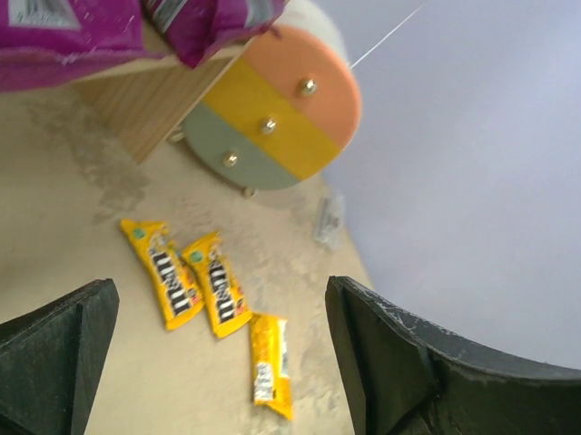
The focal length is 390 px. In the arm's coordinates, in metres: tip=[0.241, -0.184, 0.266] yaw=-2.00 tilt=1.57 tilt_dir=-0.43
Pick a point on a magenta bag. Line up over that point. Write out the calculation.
Magenta bag: pixel (201, 24)
Spot straight below the gripper: (15, 427)
Gap right in the image ≈ -0.028 m (measured parallel to the ground, though from here the point appears right of the landing spot)
Gap up in the image ≈ 0.201 m
Image right, in the arm's axes = (cos(yaw), sin(yaw)) = (cos(-2.00), sin(-2.00)) = (-0.416, -0.909)
Image up, in the arm's axes = (-sin(yaw), cos(yaw)) = (0.909, -0.416)
Move = gap right * image right + gap up * image up = -0.028 * (-0.416, -0.909) + 0.201 * (0.909, -0.416) = (0.194, -0.058) m
Goal = tip + move = (0.241, -0.184) + (0.194, -0.058) = (0.435, -0.242) m
Distance to move = sqrt(0.194^2 + (-0.058)^2) = 0.202 m
Lined up before moving (within 0.02 m)? 0.202 >= 0.02, so no
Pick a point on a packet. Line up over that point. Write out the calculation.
Packet: pixel (179, 294)
Spot straight below the gripper: (15, 427)
Gap right in the image ≈ 0.113 m
Gap up in the image ≈ 0.151 m
Image right, in the arm's axes = (cos(yaw), sin(yaw)) = (cos(-2.00), sin(-2.00)) = (-0.416, -0.909)
Image up, in the arm's axes = (-sin(yaw), cos(yaw)) = (0.909, -0.416)
Move = gap right * image right + gap up * image up = 0.113 * (-0.416, -0.909) + 0.151 * (0.909, -0.416) = (0.090, -0.166) m
Goal = tip + move = (0.241, -0.184) + (0.090, -0.166) = (0.331, -0.350) m
Distance to move = sqrt(0.090^2 + (-0.166)^2) = 0.189 m
Lined up before moving (within 0.02 m)? 0.189 >= 0.02, so no
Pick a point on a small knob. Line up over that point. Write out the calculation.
Small knob: pixel (308, 86)
Spot straight below the gripper: (15, 427)
Gap right in the image ≈ 0.142 m
Gap up in the image ≈ 0.363 m
Image right, in the arm's axes = (cos(yaw), sin(yaw)) = (cos(-2.00), sin(-2.00)) = (-0.416, -0.909)
Image up, in the arm's axes = (-sin(yaw), cos(yaw)) = (0.909, -0.416)
Move = gap right * image right + gap up * image up = 0.142 * (-0.416, -0.909) + 0.363 * (0.909, -0.416) = (0.271, -0.280) m
Goal = tip + move = (0.241, -0.184) + (0.271, -0.280) = (0.512, -0.464) m
Distance to move = sqrt(0.271^2 + (-0.280)^2) = 0.390 m
Lined up before moving (within 0.02 m)? 0.390 >= 0.02, so no
